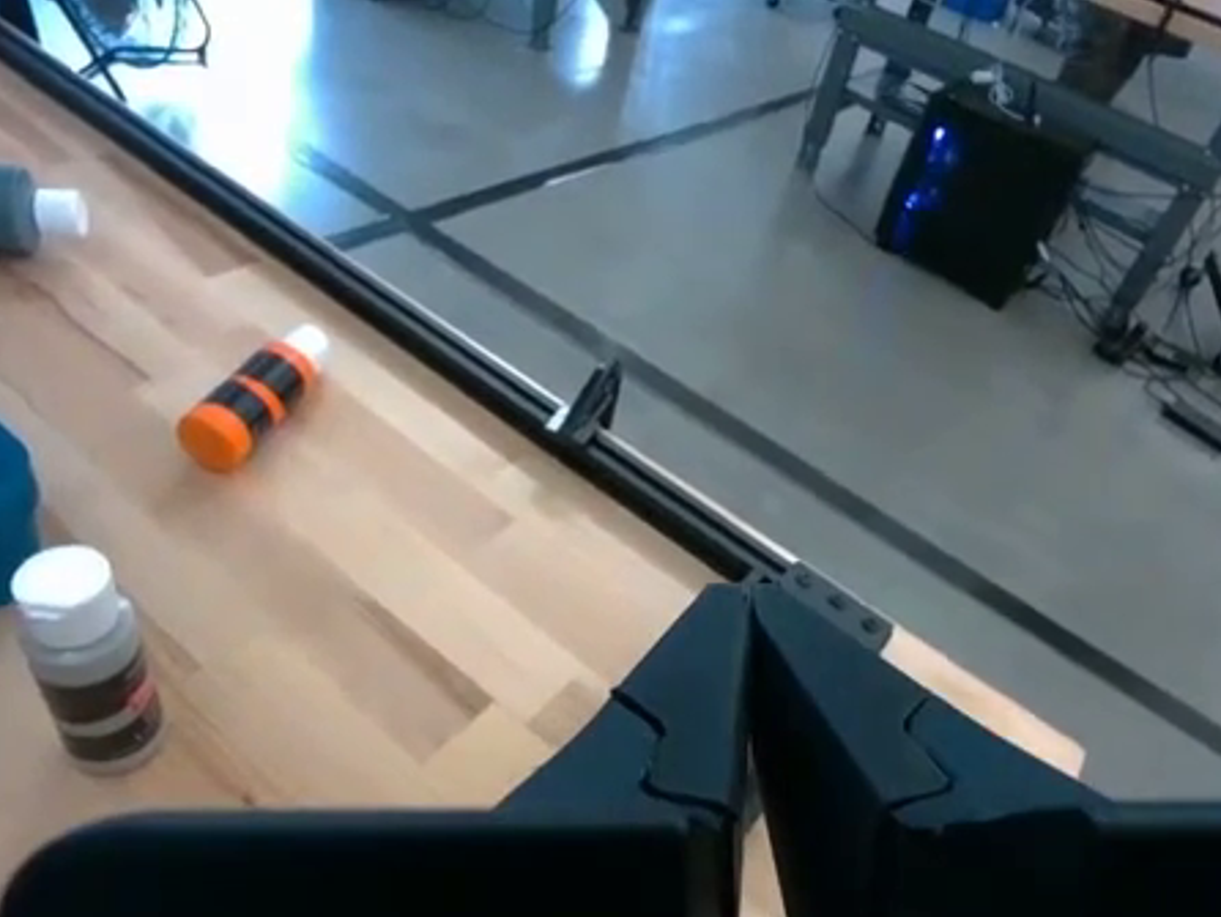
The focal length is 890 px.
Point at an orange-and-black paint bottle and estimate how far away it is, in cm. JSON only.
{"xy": [242, 411], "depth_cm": 44.7}
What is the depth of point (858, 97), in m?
3.126
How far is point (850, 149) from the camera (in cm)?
339.6
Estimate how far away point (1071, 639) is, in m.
1.775
